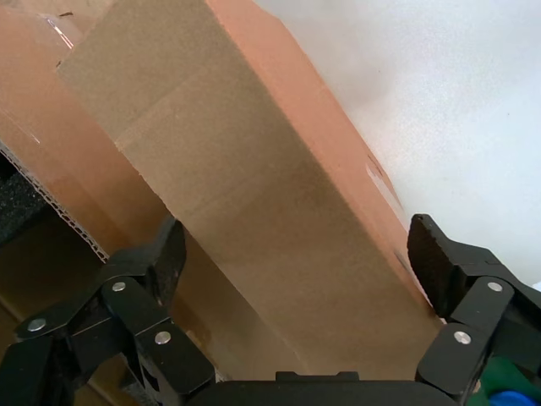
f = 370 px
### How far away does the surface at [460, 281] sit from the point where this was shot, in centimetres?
11.8 centimetres.

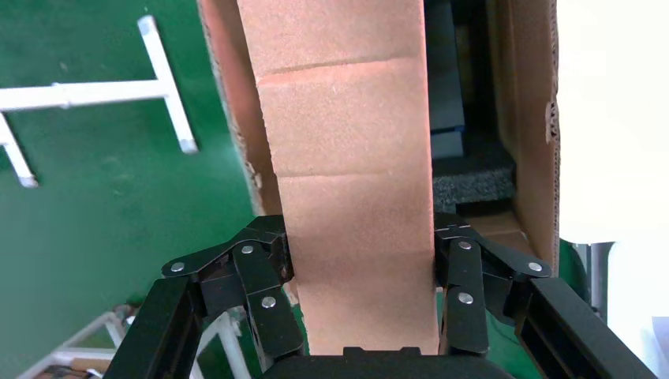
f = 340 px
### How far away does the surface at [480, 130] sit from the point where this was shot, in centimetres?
52.4 centimetres.

